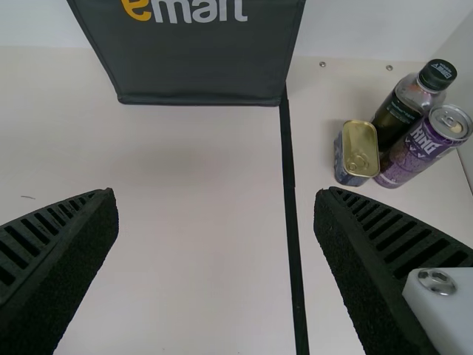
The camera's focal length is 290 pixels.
How wide must the gripper open to fit around the bottle cap? Roughly is fine. Reply in plain English.
=> The bottle cap has a width of 4 centimetres.
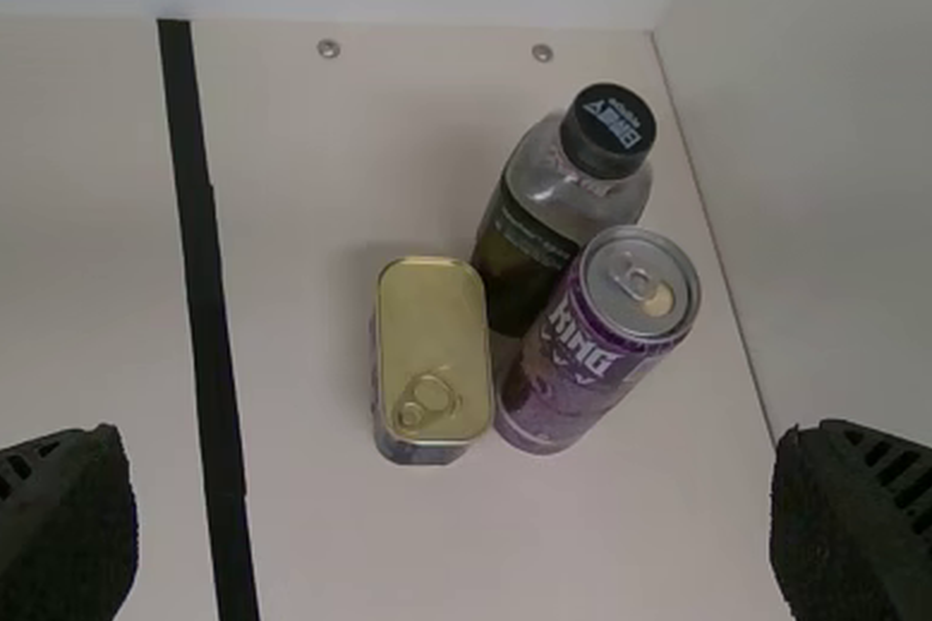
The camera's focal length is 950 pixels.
How wide must the gripper open to fit around the can at (624,308)? Roughly is fine. Reply in plain English.
=> The can at (624,308) has a width of 5 centimetres.
